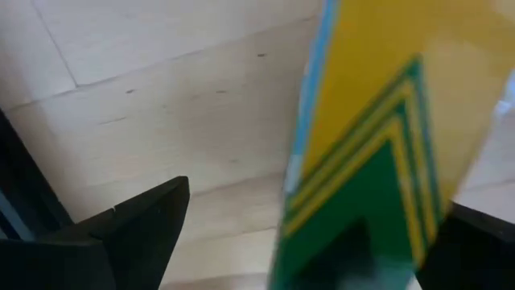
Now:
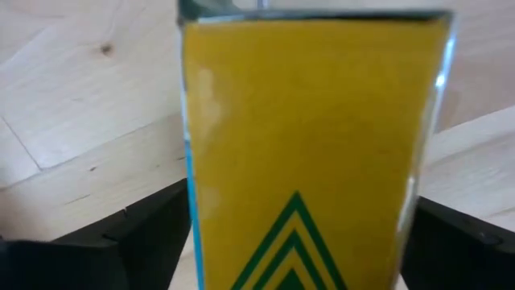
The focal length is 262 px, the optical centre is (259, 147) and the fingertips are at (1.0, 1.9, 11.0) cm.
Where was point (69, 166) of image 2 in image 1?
[107, 86]
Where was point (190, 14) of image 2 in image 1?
out of view
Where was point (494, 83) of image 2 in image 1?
out of view
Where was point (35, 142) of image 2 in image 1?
[77, 55]
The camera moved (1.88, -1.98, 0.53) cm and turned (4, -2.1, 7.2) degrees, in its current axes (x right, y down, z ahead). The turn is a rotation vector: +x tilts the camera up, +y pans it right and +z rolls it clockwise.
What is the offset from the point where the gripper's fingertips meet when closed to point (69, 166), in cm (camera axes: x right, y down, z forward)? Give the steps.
In image 1: (107, 86)
Lens distortion: small
Without the rotation = (107, 86) rotated by (-4, 2.1, -7.2) degrees = (116, 124)
Parallax in x = 116 - 69 = 47 px
Pixels from centre = 116 - 259 = -143 px
Depth = (focal length * move right - pixels from centre * move ahead) / parallax = (262 * 1.88 - (-143) * 0.53) / 47 = (492.56 - (-75.79)) / 47 = 568.35 / 47 = 12.1 cm
Right of the camera = (x - centre x) * depth / focal length = (69 - 259) * 12.1 / 262 = -8.8 cm
Down from the camera = (y - centre y) * depth / focal length = (166 - 147) * 12.1 / 262 = 0.9 cm
Offset = (right, down, depth) - fingertips = (-8.8, 0.9, 12.1) - (1.0, 1.9, 11.0) = (-9.8, -1.0, 1.1) cm
Would closing now pinch that exact spot? no
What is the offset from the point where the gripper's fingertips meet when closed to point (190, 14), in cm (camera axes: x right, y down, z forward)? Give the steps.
In image 1: out of view, so can't triangulate
Estimated depth ≈ 9.6 cm
Right of the camera = (x - centre x) * depth / focal length = (190 - 259) * 9.6 / 262 = -2.5 cm
Down from the camera = (y - centre y) * depth / focal length = (14 - 147) * 9.6 / 262 = -4.9 cm
Offset = (right, down, depth) - fingertips = (-2.5, -4.9, 9.6) - (1.0, 1.9, 11.0) = (-3.5, -6.8, -1.4) cm
Would closing now pinch that exact spot? no
